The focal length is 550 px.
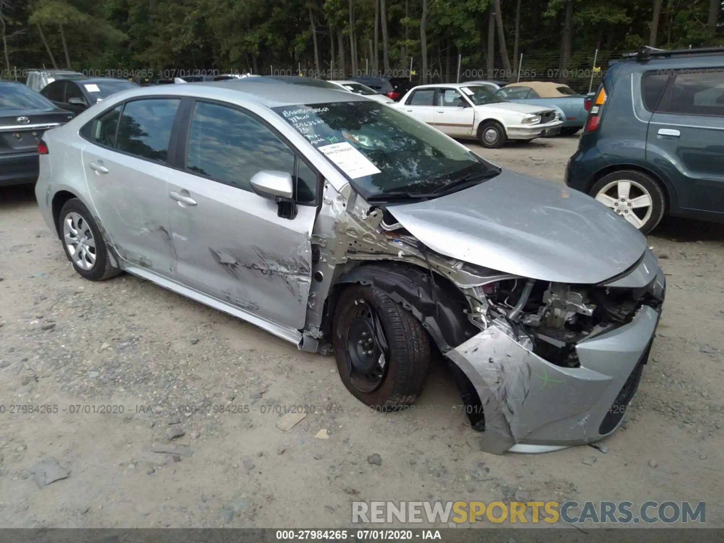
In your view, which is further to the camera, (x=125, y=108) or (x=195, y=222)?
(x=125, y=108)

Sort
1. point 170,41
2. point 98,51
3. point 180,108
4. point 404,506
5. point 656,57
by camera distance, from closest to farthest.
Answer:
1. point 404,506
2. point 180,108
3. point 656,57
4. point 98,51
5. point 170,41

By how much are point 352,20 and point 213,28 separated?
1638cm

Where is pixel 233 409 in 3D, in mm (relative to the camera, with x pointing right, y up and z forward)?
(-744, -801, 3211)

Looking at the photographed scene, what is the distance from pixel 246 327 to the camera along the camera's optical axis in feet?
13.5

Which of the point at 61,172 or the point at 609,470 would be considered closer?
the point at 609,470

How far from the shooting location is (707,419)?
3.05 meters

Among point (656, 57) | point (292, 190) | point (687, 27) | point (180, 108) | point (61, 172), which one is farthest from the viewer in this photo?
point (687, 27)

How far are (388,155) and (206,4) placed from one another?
4792 cm

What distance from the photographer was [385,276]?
2916 millimetres

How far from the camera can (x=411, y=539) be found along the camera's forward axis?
2.38m

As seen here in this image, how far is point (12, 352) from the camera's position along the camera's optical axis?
3.81 meters

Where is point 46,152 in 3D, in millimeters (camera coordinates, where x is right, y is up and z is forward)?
(-2802, 1055, 4930)

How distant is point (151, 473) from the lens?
2727 mm

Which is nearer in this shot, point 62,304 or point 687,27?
point 62,304

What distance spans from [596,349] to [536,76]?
2734 cm

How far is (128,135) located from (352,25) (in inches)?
1338

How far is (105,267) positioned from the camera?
4.68 meters

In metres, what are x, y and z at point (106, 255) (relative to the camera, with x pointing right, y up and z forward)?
(-2.12, 0.14, 4.60)

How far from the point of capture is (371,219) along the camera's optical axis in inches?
116

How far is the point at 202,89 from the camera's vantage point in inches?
153

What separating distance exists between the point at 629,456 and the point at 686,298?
2262 mm

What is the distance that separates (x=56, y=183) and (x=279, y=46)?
43468mm
